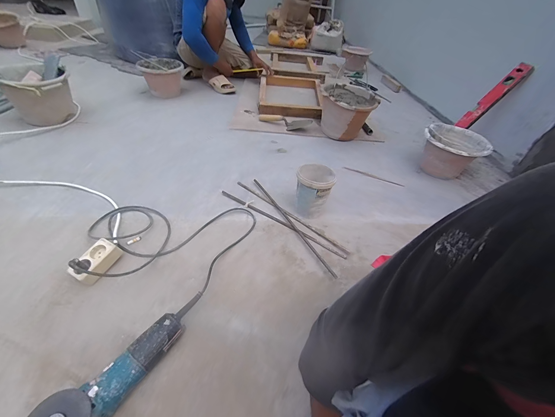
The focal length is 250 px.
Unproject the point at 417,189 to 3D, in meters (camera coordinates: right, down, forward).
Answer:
(0.562, -0.075, 0.996)

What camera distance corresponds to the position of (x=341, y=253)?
72.6 cm

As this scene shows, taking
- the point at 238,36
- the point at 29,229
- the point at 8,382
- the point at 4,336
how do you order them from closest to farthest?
the point at 8,382 < the point at 4,336 < the point at 29,229 < the point at 238,36

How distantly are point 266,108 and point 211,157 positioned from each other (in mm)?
479

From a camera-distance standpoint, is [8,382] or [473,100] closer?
[8,382]

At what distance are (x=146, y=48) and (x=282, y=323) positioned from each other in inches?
77.50

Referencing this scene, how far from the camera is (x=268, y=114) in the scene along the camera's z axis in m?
1.28

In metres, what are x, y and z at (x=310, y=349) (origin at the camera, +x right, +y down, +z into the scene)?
(0.046, 0.196, 0.347)

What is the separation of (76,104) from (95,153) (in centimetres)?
42.7

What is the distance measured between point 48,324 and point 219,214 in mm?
466

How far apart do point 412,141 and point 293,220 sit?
92.4 cm

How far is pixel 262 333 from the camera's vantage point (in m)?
0.57

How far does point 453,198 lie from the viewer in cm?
96.9

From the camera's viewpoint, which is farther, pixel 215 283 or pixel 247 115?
pixel 247 115

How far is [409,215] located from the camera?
2.888 feet

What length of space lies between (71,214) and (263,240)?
576mm

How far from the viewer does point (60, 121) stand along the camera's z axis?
3.440 ft

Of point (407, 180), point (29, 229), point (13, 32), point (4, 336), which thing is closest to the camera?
point (4, 336)

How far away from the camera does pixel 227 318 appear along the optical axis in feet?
1.90

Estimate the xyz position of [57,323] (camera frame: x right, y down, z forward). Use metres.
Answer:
(-0.483, 0.252, 0.545)

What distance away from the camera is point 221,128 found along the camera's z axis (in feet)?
4.02

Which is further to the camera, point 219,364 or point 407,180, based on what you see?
point 407,180

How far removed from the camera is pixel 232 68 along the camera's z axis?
163.9cm
